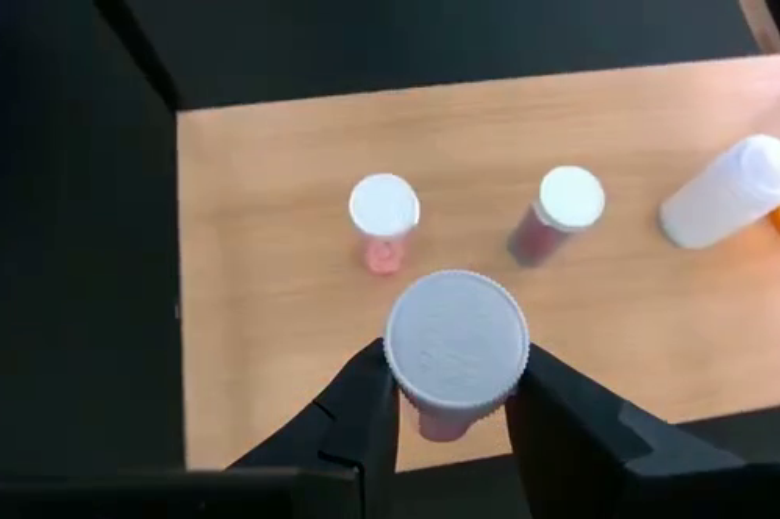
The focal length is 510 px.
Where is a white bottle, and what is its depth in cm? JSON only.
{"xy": [749, 182], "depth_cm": 21.0}
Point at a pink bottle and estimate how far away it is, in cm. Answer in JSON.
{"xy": [383, 205], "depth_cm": 19.2}
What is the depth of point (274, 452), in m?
0.062
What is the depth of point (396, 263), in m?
0.244
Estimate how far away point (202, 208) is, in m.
0.254
